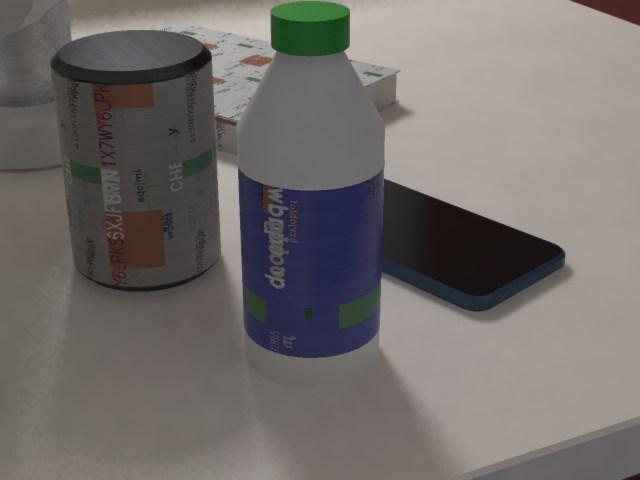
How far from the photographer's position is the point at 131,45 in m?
0.504

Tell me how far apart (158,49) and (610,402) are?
25.4 cm

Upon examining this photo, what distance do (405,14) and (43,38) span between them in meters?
0.422

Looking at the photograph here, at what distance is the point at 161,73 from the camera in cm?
47.2

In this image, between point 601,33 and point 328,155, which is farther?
point 601,33

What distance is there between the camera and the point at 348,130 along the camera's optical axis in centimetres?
40.2

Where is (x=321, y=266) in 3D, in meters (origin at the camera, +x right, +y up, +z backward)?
(0.001, -0.010, -0.420)

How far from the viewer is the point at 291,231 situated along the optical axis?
1.357 ft

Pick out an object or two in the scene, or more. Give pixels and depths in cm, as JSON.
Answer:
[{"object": "can", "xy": [138, 157], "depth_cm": 48.3}]

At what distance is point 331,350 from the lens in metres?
0.438

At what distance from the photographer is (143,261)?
506mm

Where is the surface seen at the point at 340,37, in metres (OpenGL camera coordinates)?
(0.008, 0.075, -0.398)

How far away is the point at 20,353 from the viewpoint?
469mm

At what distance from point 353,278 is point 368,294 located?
1.4cm

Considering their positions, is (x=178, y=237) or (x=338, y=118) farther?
(x=178, y=237)

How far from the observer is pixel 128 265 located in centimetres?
50.7

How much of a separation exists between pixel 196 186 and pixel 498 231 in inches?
6.32
